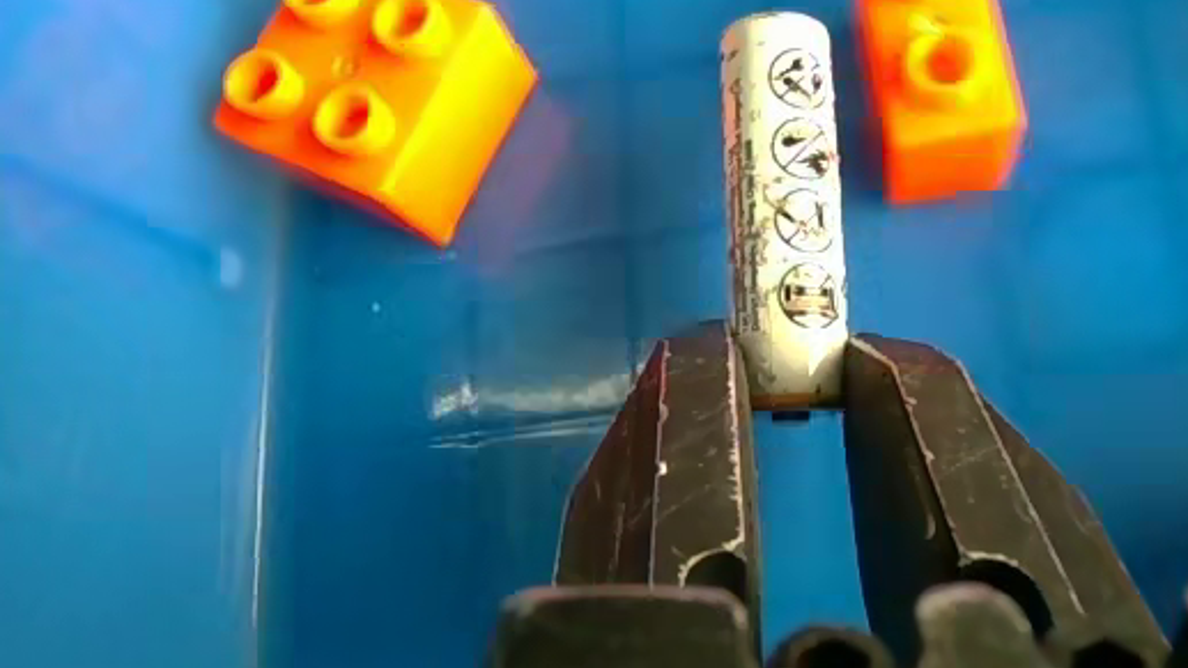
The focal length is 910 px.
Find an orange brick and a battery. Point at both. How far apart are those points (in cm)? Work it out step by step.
Orange brick: pixel (384, 83), depth: about 11.5 cm
Battery: pixel (784, 193), depth: about 11.4 cm
Offset across the image: about 5.3 cm
Depth offset = 11.5 - 11.4 = 0.1 cm
Distance = sqrt(offset across the image^2 + depth offset^2) = sqrt(5.3^2 + 0.1^2) = 5.3 cm
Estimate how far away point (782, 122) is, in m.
0.117
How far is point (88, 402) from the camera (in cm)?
9.3
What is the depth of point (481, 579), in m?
0.111
